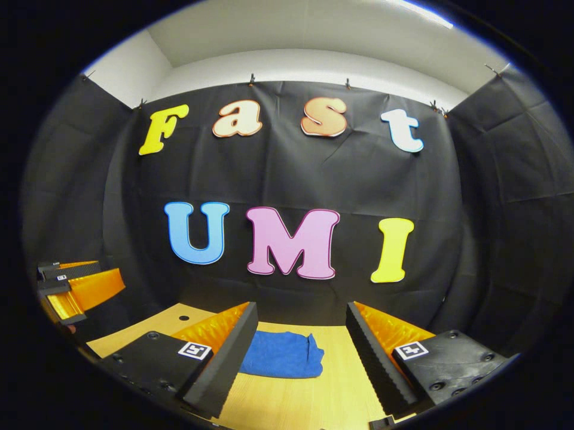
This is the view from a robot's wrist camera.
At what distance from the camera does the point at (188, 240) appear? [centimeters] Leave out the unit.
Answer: 76.2
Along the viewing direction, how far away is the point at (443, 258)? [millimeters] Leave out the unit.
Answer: 637
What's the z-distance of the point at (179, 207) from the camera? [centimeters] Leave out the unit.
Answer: 74.6
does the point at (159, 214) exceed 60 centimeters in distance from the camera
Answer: yes
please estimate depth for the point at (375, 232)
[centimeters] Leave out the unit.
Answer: 66.6
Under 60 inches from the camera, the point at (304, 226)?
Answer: yes
